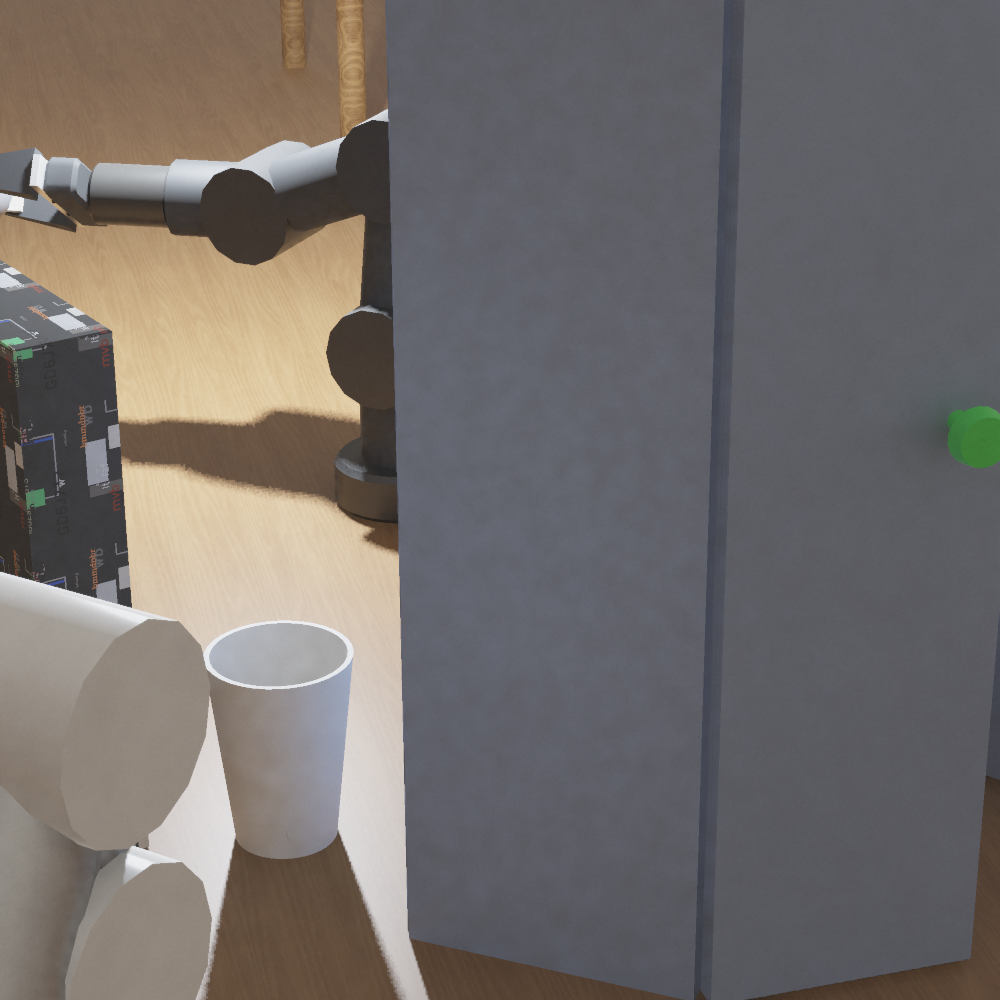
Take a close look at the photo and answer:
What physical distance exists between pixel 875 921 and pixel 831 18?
44.9 centimetres

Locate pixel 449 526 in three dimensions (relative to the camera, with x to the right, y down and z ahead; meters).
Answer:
(-0.024, 0.012, 1.167)

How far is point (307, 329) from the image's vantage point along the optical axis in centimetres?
210.7

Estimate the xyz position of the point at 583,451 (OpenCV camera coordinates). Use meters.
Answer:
(0.038, -0.022, 1.125)

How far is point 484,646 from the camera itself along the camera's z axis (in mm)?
1185

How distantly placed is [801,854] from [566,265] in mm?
310

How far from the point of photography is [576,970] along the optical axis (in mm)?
1237

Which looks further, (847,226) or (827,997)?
(827,997)

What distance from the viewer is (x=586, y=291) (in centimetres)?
109.4

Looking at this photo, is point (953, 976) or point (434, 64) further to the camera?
point (953, 976)

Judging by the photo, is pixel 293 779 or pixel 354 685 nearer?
pixel 293 779

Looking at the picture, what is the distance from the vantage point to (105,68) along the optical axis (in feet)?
9.655

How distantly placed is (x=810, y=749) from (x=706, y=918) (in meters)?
0.101

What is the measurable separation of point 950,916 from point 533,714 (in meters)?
0.234

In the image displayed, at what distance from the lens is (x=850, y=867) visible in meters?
1.201

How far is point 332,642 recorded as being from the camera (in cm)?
134.5

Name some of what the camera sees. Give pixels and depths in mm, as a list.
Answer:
- cup (282,732): 1299 mm

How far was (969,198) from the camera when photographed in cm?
107.8
